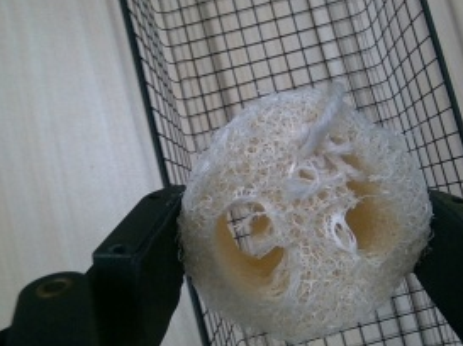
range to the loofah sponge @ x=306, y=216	7.3 centimetres
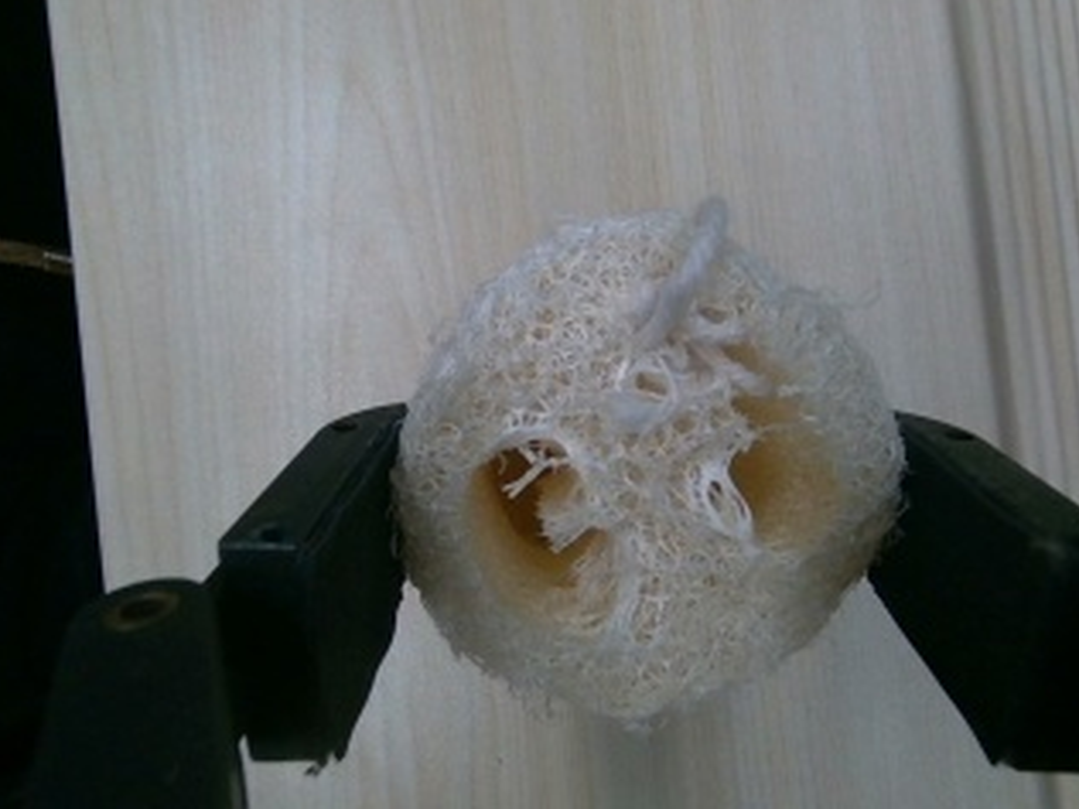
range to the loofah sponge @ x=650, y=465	7.3 centimetres
